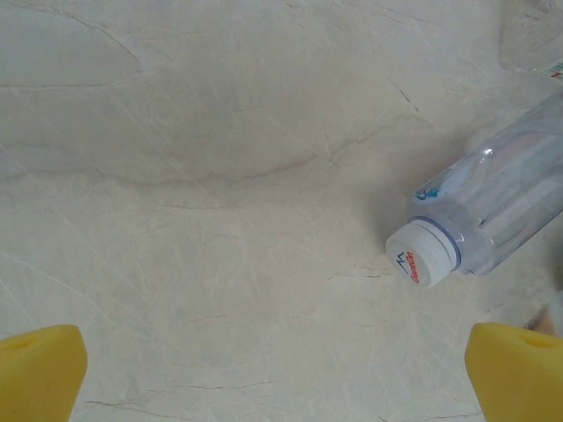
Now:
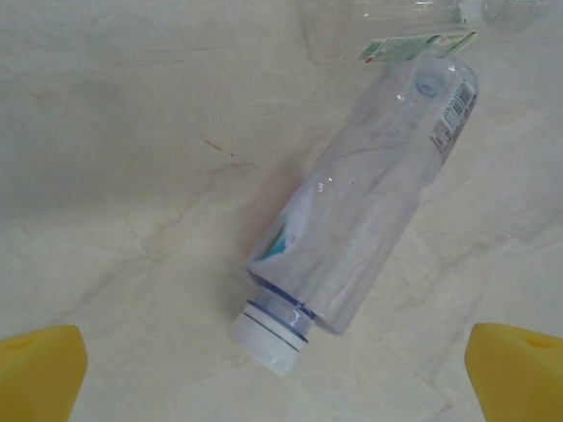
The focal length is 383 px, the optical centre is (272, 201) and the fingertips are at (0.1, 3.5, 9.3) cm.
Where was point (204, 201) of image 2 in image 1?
[385, 135]
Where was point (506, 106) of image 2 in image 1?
out of view
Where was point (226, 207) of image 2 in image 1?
[400, 147]
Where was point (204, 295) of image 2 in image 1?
[363, 209]
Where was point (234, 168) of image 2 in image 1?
[415, 120]
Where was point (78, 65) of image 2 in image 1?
out of view
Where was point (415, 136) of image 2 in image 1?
out of view
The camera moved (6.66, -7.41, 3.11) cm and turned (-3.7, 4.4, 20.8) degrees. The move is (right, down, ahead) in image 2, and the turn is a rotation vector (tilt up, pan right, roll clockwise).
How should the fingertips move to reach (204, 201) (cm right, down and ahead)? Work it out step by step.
Same point in image 1: (385, 135)
Lens distortion: small
Corrected for the turn = (385, 135) rotated by (3.7, -4.4, -20.8) degrees = (321, 80)
Shift in y = 80 - 201 = -121 px
Pixels from centre = 80 - 201 = -121 px
Depth = (focal length * move down - pixels from centre * move ahead) / shift = (383 * (-7.41) - (-121) * 3.11) / (-121) = (-2838.03 - (-376.31)) / (-121) = -2461.72 / (-121) = 20.3 cm
Right of the camera = (x - centre x) * depth / focal length = (204 - 272) * 20.3 / 383 = -3.6 cm
Down from the camera = (y - centre y) * depth / focal length = (201 - 201) * 20.3 / 383 = 0.0 cm
Offset = (right, down, depth) - fingertips = (-3.6, 0.0, 20.3) - (0.1, 3.5, 9.3) = (-3.7, -3.5, 11.0) cm
Between the fingers? no
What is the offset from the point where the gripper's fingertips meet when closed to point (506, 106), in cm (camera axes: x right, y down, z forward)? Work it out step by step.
Same point in image 1: out of view, so can't triangulate
Depth by eye ≈ 26.9 cm
Right of the camera ≈ 16.7 cm
Down from the camera ≈ -6.8 cm
Offset = (right, down, depth) - fingertips = (16.7, -6.8, 26.9) - (0.1, 3.5, 9.3) = (16.6, -10.3, 17.6) cm
Between the fingers? no
